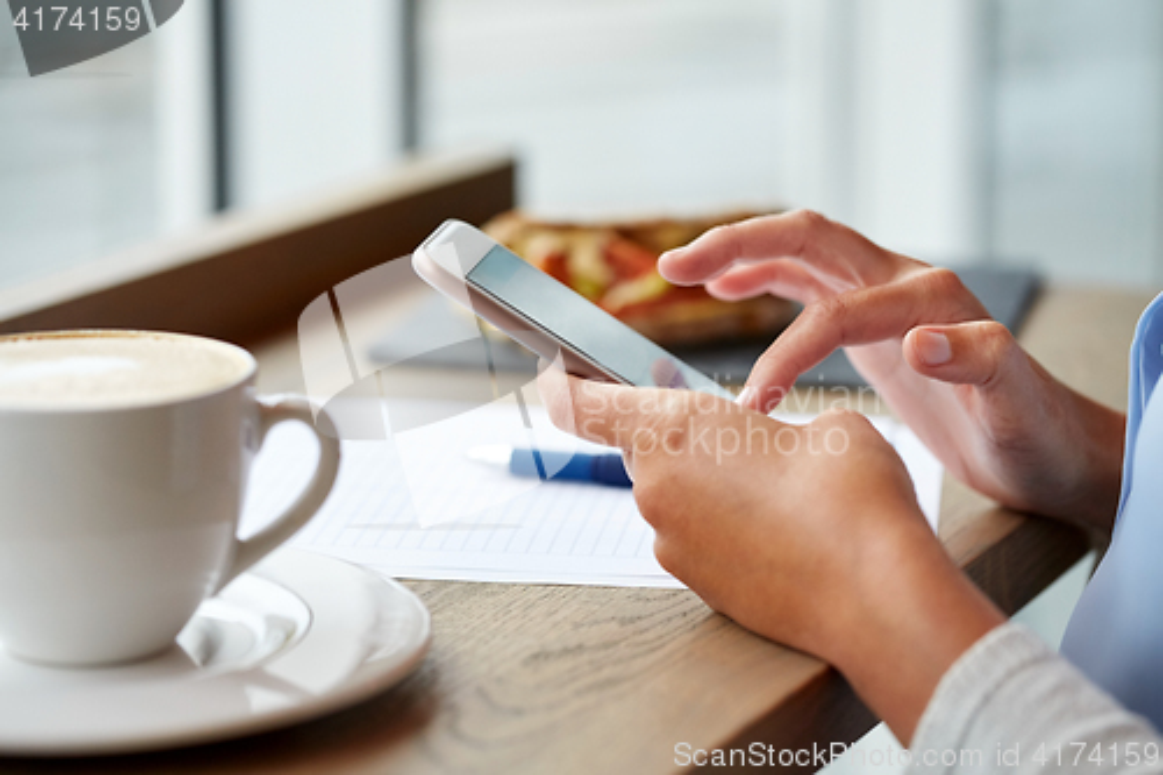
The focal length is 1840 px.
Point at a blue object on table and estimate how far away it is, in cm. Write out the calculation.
Location: (557, 464)
Edge pixels: (471, 454), (629, 475)
Size in the image = √((629 - 471)² + (475 - 454)²) = 159 px
True size ≈ 6.5 cm
Depth = focal length · true size / size in the image = 1840 · 6.5 / 159 = 75.2 cm
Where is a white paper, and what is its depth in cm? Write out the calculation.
Location: (489, 501)
Edge pixels: (252, 501), (936, 515)
Size in the image = √((936 - 252)² + (515 - 501)²) = 684 px
True size ≈ 26.2 cm
Depth = focal length · true size / size in the image = 1840 · 26.2 / 684 = 70.5 cm
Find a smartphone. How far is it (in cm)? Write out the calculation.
Location: (547, 313)
Edge pixels: (422, 245), (729, 399)
Size in the image = √((729 - 422)² + (399 - 245)²) = 343 px
True size ≈ 12.2 cm
Depth = focal length · true size / size in the image = 1840 · 12.2 / 343 = 65.4 cm
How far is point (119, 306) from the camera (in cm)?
89.9
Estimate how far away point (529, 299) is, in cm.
65.5
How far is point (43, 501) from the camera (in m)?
0.517
